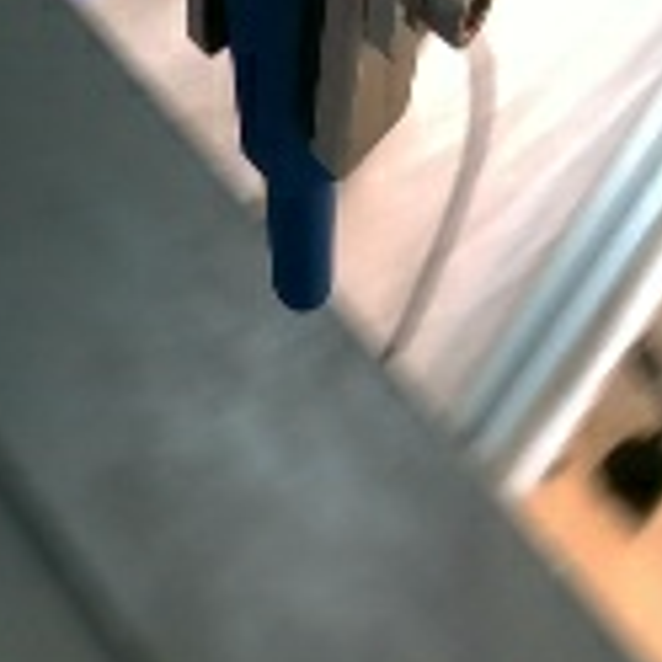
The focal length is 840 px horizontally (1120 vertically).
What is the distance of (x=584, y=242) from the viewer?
56.3 centimetres

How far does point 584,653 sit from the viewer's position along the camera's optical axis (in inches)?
19.67

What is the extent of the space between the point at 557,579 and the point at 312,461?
0.495 ft

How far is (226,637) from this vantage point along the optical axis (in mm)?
459

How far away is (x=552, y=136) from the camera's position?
0.586 metres

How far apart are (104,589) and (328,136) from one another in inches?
14.68

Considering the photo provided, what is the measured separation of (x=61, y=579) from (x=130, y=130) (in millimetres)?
223

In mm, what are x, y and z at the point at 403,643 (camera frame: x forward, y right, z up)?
(479, 38, -128)

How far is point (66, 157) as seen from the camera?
529 millimetres

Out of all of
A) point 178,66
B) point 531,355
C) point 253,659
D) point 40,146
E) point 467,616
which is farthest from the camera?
point 178,66

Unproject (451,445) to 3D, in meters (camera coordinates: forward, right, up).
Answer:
(0.524, 0.071, -0.051)

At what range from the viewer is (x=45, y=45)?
21.76 inches

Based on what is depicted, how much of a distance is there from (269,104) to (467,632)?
1.304 feet

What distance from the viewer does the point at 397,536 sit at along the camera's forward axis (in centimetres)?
49.7

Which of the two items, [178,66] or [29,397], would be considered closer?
[29,397]

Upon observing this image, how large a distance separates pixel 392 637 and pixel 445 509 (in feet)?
0.218

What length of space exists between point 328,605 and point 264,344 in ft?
0.400

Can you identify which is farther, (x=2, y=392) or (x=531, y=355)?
(x=531, y=355)

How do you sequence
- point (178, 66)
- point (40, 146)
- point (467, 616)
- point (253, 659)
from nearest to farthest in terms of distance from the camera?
point (253, 659) → point (467, 616) → point (40, 146) → point (178, 66)

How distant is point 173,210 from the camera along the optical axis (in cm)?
53.3

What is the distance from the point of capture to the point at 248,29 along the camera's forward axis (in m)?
0.122

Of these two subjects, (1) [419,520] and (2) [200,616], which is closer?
(2) [200,616]

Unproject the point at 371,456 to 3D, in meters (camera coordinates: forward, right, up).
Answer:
(0.510, 0.023, -0.055)
